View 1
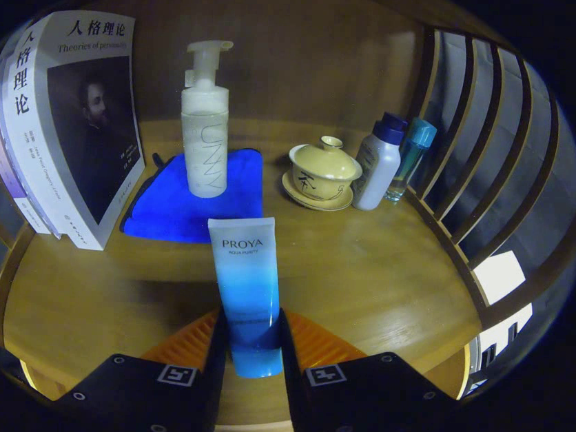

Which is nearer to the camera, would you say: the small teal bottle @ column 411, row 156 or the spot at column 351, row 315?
spot at column 351, row 315
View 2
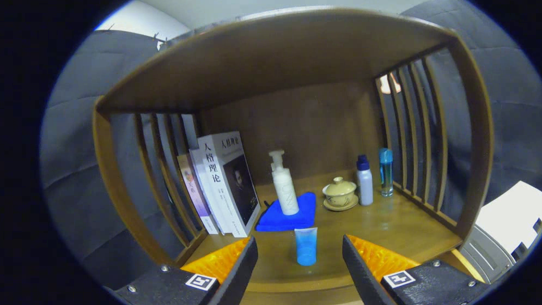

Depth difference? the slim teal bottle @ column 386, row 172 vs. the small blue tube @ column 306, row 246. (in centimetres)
11.5
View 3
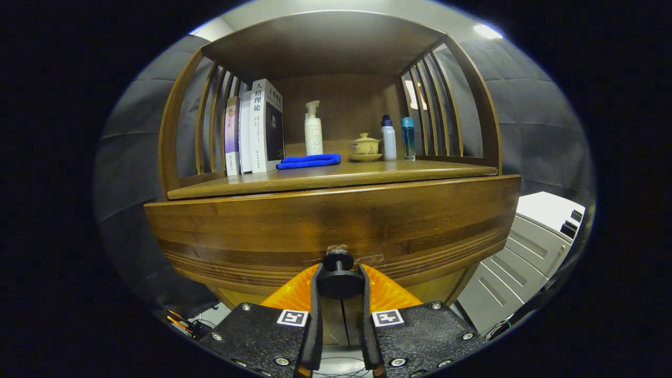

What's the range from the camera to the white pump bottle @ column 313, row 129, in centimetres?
38.9
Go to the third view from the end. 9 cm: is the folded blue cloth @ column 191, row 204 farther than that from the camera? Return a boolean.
true
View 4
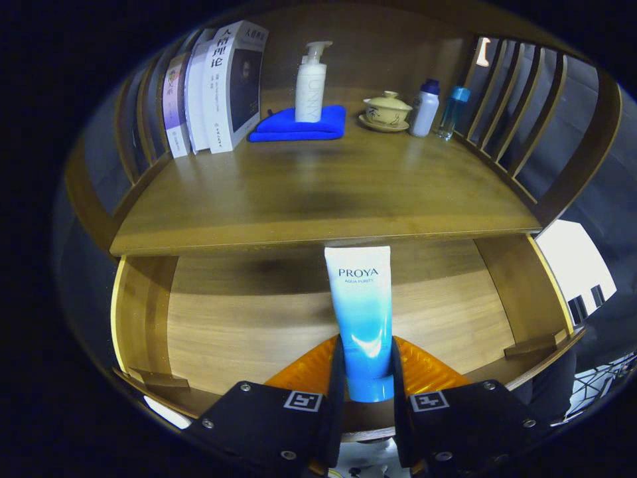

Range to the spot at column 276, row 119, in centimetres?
29.4
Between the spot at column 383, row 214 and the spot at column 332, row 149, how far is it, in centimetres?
14.6
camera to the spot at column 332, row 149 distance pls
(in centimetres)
26.5
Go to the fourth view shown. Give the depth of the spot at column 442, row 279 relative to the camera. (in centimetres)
25.1
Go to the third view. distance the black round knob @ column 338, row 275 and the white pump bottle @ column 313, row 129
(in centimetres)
37.8
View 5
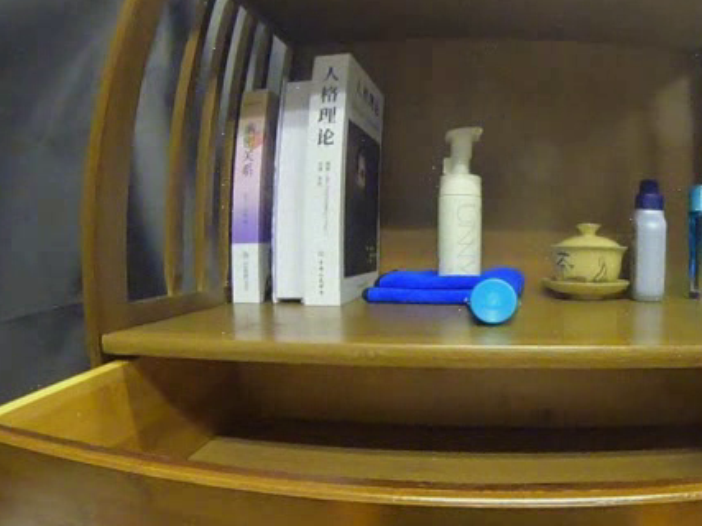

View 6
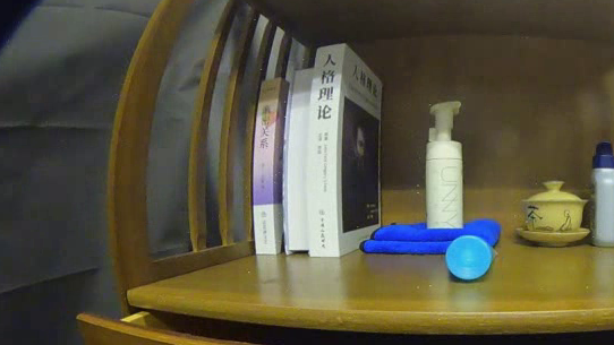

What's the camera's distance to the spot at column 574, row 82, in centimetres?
43.6
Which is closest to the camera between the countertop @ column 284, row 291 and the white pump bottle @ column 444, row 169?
countertop
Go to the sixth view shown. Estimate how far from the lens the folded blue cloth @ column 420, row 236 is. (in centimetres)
36.2
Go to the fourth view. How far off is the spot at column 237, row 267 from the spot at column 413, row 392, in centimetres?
26.0
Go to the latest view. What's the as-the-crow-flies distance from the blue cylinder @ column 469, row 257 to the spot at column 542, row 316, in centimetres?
8.6
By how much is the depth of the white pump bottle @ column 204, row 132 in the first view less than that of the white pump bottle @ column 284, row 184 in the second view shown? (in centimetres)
22.9
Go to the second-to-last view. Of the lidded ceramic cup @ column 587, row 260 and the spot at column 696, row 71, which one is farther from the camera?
spot at column 696, row 71
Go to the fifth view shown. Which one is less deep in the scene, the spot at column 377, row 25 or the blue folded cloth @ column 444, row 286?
blue folded cloth @ column 444, row 286
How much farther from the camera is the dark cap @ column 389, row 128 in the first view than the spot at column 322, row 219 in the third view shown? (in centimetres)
5.4
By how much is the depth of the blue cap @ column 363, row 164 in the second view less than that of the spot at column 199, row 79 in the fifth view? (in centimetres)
11.3
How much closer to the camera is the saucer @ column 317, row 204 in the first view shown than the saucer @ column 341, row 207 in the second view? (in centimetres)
13.1
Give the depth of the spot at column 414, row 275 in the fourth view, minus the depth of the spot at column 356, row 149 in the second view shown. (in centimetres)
-20.4
